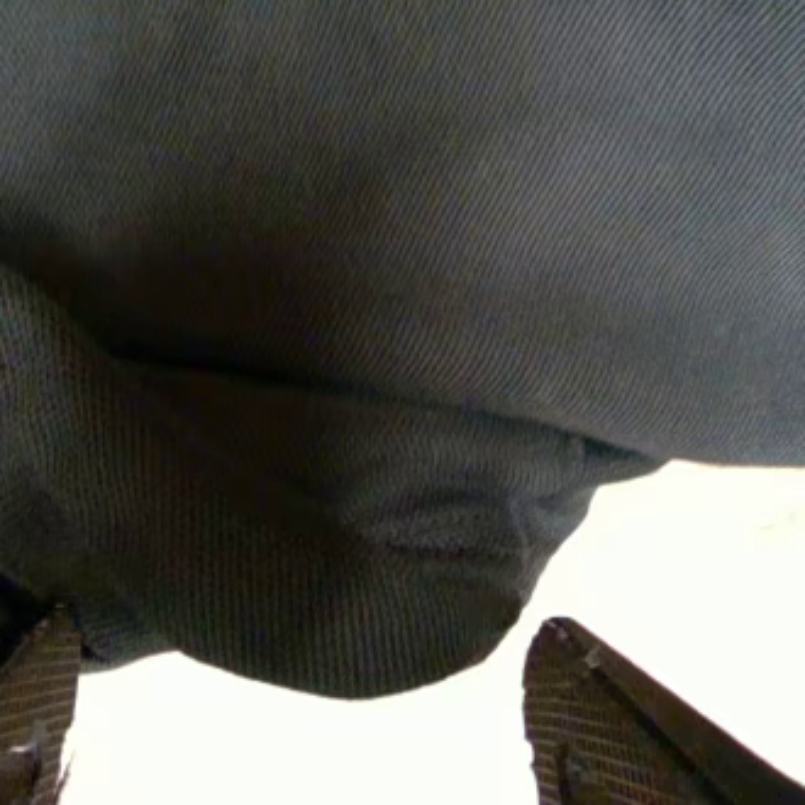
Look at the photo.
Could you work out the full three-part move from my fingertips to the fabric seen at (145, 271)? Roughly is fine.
2cm to the left; 4cm up; 3cm forward

